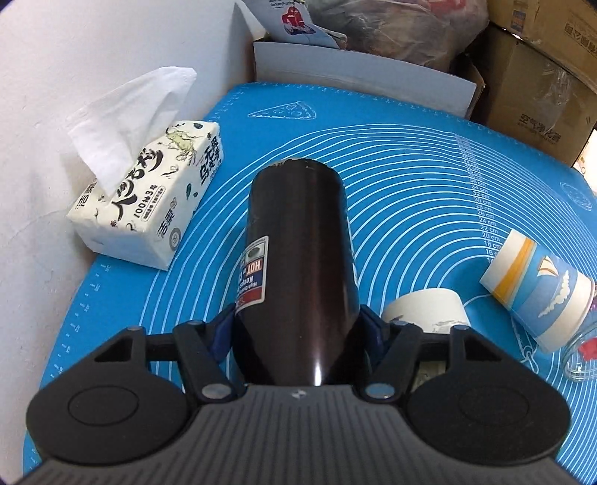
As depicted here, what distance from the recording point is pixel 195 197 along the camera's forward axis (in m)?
0.22

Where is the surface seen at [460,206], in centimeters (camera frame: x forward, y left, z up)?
(24.1, -15.8, 3.7)

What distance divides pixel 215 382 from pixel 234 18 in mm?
468

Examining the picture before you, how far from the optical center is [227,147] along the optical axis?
0.932ft

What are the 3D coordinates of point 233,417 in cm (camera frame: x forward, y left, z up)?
(5.0, 1.4, -3.7)

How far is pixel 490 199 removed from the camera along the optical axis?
9.89 inches

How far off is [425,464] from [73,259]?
27.2 cm

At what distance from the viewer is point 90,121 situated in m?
0.15

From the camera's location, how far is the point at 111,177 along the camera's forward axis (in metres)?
0.16

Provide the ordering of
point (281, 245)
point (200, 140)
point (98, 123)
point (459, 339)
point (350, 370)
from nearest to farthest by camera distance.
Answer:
point (459, 339)
point (350, 370)
point (281, 245)
point (98, 123)
point (200, 140)

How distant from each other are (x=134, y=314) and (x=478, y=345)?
0.21 metres

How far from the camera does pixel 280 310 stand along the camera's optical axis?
109mm

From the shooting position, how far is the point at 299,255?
0.401 feet

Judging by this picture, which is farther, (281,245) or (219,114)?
(219,114)

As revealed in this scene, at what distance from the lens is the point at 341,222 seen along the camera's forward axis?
5.68 inches

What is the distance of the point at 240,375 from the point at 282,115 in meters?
0.31

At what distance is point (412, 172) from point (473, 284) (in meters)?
0.13

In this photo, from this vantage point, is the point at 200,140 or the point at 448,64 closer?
the point at 200,140

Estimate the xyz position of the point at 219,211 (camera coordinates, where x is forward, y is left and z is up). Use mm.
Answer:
(230, 69, 28)

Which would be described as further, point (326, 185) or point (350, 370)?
point (326, 185)

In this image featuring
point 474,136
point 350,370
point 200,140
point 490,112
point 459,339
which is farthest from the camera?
point 490,112

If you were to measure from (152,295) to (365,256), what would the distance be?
16.2 centimetres

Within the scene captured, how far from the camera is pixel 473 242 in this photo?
0.22m
